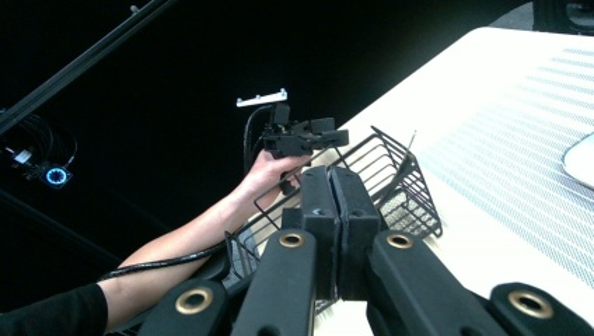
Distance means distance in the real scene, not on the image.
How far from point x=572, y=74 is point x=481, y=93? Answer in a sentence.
A string stretched from point x=481, y=93 to point x=572, y=74 would measure 10.9 centimeters.

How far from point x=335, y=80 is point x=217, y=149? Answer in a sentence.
A string stretched from point x=217, y=149 to point x=335, y=80 would measure 56.2 centimeters.

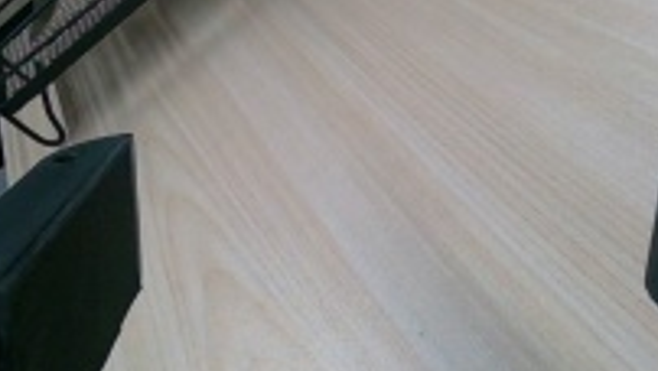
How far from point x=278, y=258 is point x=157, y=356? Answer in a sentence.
A string stretched from point x=157, y=356 to point x=278, y=258 would measure 4.5 centimeters.

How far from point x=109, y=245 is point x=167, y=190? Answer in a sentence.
A string stretched from point x=167, y=190 to point x=109, y=245 would measure 16.6 centimeters.

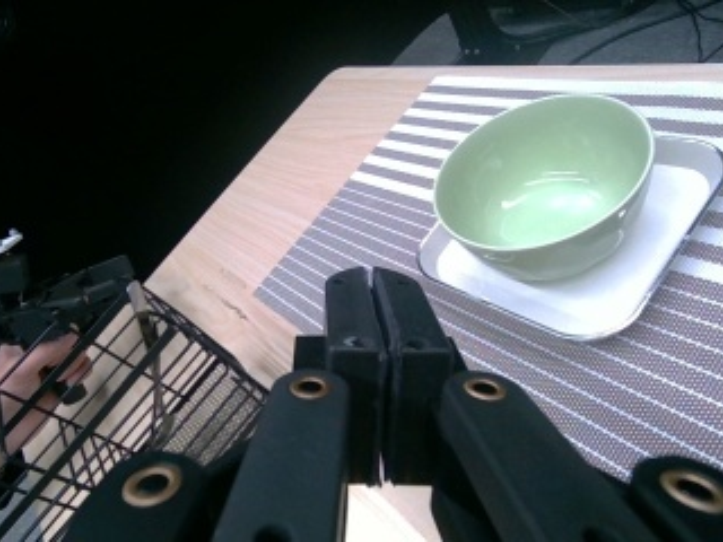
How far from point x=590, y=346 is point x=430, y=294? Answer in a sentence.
A string stretched from point x=430, y=294 to point x=590, y=346 would measure 11.3 centimeters.

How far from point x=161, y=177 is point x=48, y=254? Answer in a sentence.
A string stretched from point x=48, y=254 to point x=161, y=177 would measure 30.8 centimeters.

